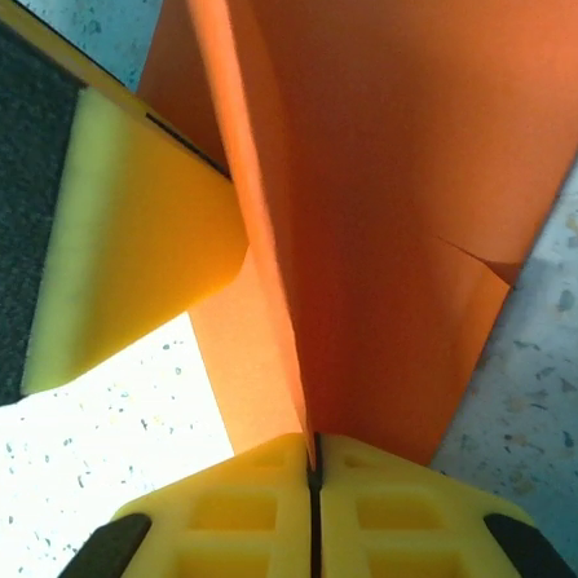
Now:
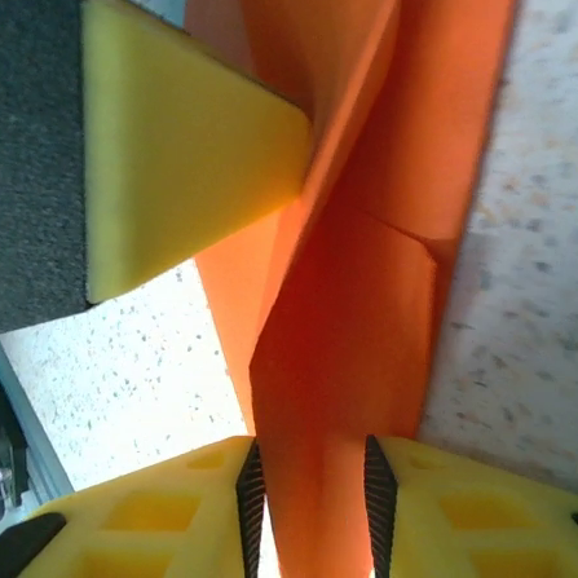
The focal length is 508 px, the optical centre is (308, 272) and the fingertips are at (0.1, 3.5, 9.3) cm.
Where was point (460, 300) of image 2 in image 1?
[529, 318]
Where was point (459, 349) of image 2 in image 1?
[519, 369]
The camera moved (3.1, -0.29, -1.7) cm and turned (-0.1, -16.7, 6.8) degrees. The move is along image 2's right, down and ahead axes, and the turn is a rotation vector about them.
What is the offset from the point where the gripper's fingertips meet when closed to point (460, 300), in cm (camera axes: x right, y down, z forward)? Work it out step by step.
In image 1: (529, 318)
Lens distortion: small
Corrected for the turn = (529, 318) rotated by (0.1, 16.7, -6.8) degrees = (742, 284)
Disparity in x = 742 - 460 = 282 px
Pixels from centre = 742 - 308 = 434 px
Depth = (focal length · move right - pixels from centre · move ahead) / disparity = (508 · 3.1 - 434 · (-1.7)) / 282 = (1574.8 - (-737.8)) / 282 = 2312.6 / 282 = 8.2 cm
Right of the camera = (x - centre x) · depth / focal length = (460 - 308) · 8.2 / 508 = 2.5 cm
Down from the camera = (y - centre y) · depth / focal length = (300 - 272) · 8.2 / 508 = 0.5 cm
From the fingertips = (right, down, depth) - fingertips = (2.5, 0.5, 8.2) - (0.1, 3.5, 9.3) = (2.4, -3.0, -1.1) cm
Would the fingertips close on that exact spot? no
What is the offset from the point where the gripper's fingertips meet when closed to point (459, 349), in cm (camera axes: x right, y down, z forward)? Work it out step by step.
In image 1: (519, 369)
Lens distortion: small
Corrected for the turn = (519, 369) rotated by (0.1, 16.7, -6.8) degrees = (736, 346)
Disparity in x = 736 - 459 = 277 px
Pixels from centre = 736 - 308 = 428 px
Depth = (focal length · move right - pixels from centre · move ahead) / disparity = (508 · 3.1 - 428 · (-1.7)) / 277 = (1574.8 - (-727.6)) / 277 = 2302.4 / 277 = 8.3 cm
Right of the camera = (x - centre x) · depth / focal length = (459 - 308) · 8.3 / 508 = 2.5 cm
Down from the camera = (y - centre y) · depth / focal length = (349 - 272) · 8.3 / 508 = 1.3 cm
From the fingertips = (right, down, depth) - fingertips = (2.5, 1.3, 8.3) - (0.1, 3.5, 9.3) = (2.4, -2.2, -1.0) cm
Would the fingertips close on that exact spot? no
